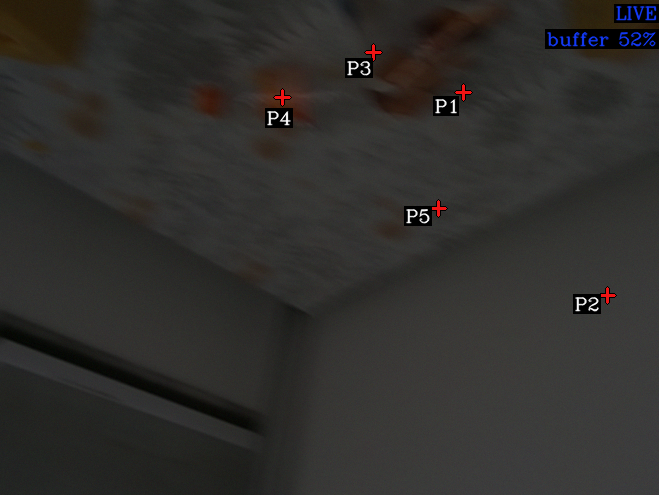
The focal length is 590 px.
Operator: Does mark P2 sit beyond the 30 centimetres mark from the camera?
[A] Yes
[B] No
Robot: A
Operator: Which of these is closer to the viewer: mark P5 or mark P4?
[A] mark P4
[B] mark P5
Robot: A
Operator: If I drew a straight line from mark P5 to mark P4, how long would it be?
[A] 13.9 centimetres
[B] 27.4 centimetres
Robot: B
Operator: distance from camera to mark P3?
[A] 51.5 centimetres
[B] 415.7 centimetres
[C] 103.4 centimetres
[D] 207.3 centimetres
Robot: A
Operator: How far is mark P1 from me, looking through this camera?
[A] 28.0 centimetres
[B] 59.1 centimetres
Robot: B
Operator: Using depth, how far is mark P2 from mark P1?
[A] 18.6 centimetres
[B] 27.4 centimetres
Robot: B
